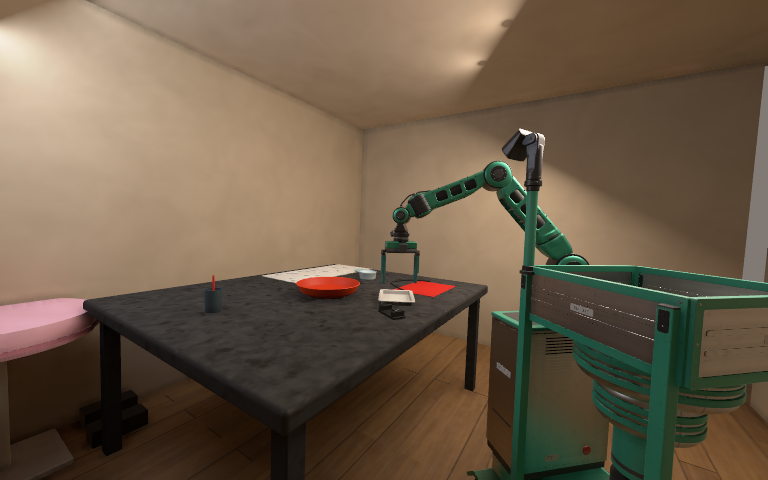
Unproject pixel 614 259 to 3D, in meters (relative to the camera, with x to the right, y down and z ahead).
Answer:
(1.757, 0.149, 2.290)

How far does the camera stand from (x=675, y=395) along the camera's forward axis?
56.8cm

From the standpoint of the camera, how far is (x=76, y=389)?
1597 mm

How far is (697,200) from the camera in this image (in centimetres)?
203.8

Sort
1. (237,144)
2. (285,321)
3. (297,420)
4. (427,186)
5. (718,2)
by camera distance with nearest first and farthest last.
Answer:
(297,420) → (285,321) → (718,2) → (237,144) → (427,186)

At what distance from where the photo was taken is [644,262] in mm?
2196

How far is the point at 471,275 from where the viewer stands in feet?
9.469

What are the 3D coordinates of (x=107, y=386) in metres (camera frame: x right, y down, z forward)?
(-1.260, 0.667, 1.369)

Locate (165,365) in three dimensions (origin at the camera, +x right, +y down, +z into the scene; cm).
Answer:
(-141.4, 81.2, 194.4)

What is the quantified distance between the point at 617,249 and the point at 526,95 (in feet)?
4.609

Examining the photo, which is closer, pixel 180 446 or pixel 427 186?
pixel 180 446

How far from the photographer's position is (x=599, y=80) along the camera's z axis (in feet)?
7.120

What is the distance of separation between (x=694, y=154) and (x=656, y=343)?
2285 millimetres

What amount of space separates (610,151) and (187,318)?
289.6 cm

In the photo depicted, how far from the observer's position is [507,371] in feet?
3.654

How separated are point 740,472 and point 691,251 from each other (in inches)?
50.26

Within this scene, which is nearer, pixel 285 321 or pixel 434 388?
pixel 285 321

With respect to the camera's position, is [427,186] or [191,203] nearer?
[191,203]

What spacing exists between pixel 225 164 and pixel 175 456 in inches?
69.20

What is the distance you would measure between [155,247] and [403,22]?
1961 millimetres

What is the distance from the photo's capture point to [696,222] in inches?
80.47

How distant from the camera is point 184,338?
982mm

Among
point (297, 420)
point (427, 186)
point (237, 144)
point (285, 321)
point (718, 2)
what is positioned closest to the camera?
point (297, 420)
